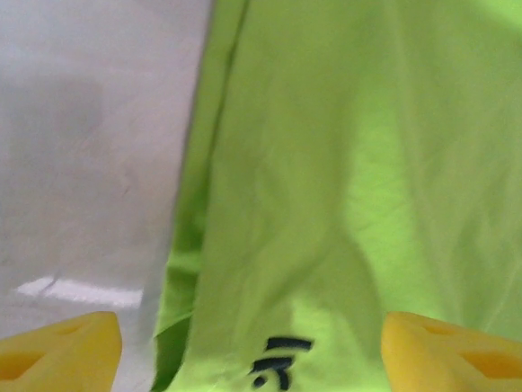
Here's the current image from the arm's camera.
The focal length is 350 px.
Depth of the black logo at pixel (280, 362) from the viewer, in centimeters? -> About 15.2 centimeters from the camera.
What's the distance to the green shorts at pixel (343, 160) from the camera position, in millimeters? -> I'd estimate 168 millimeters.
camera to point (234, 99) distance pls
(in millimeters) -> Approximately 142 millimeters.
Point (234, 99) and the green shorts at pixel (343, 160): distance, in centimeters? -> Looks like 6.0 centimeters.
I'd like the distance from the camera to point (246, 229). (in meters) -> Depth: 0.139 meters.
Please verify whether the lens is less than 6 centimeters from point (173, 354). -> no
